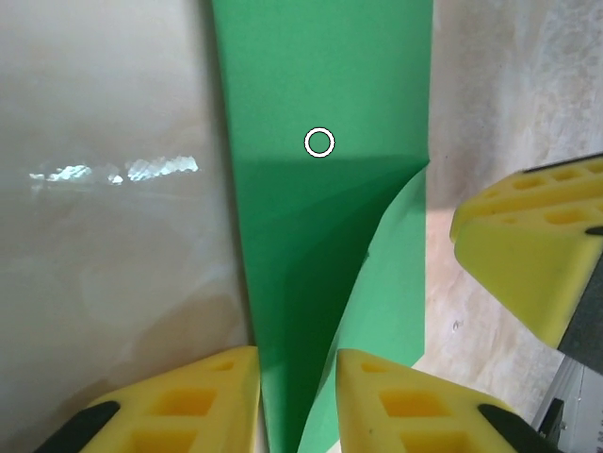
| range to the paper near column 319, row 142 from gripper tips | 2.3 inches |
